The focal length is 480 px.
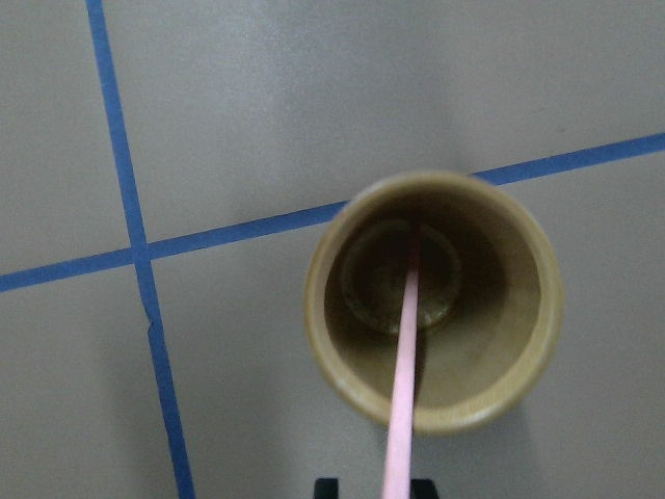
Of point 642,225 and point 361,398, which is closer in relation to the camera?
point 361,398

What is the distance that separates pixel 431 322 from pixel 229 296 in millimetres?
119

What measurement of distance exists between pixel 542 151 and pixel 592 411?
15.2 cm

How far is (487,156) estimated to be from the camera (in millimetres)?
281

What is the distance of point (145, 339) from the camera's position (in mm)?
287

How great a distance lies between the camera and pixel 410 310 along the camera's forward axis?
19.1 centimetres

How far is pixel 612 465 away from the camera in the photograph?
27.3 centimetres

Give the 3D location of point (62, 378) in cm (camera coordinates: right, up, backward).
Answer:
(-16.3, -7.9, -28.9)

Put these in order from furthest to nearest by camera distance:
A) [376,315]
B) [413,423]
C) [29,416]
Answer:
[29,416] > [376,315] > [413,423]

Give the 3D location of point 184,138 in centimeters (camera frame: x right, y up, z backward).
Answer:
(-9.0, 6.6, -28.9)

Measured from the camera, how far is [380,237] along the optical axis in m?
0.270

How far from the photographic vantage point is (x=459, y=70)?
0.927 ft

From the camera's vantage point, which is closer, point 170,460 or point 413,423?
point 413,423

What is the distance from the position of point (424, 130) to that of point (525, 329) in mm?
152

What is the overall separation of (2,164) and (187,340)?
6.18 inches

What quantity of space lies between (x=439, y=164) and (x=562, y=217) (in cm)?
7.7

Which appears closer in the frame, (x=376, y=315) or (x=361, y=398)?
(x=361, y=398)

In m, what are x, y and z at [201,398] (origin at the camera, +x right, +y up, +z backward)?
(-0.079, -0.089, -0.285)

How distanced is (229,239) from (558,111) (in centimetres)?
20.7

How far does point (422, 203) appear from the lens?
203 millimetres

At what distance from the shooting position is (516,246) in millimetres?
169

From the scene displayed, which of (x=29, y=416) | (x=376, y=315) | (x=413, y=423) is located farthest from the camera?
(x=29, y=416)

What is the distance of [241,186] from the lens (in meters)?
0.286
